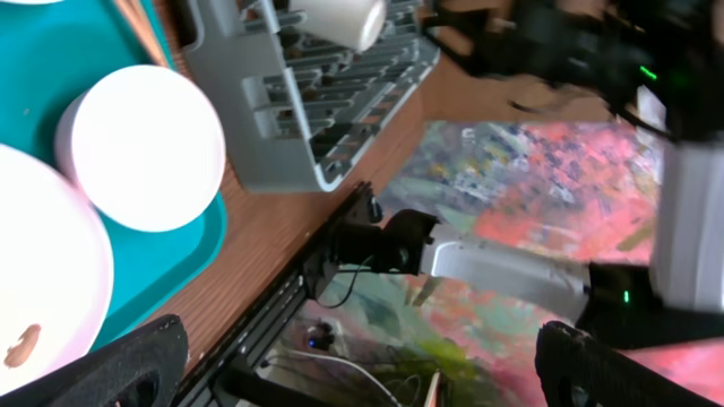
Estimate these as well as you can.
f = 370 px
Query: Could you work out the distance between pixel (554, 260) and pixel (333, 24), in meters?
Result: Around 0.374 m.
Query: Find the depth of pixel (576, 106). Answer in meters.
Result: It's roughly 0.816 m from the lens.
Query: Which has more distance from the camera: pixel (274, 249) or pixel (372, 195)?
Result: It's pixel (372, 195).
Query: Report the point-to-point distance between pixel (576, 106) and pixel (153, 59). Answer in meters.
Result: Roughly 0.839 m in a straight line.
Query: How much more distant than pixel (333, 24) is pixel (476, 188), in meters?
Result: Around 0.638 m, I think.
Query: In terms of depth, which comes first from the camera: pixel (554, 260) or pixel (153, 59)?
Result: Pixel (153, 59) is nearer the lens.
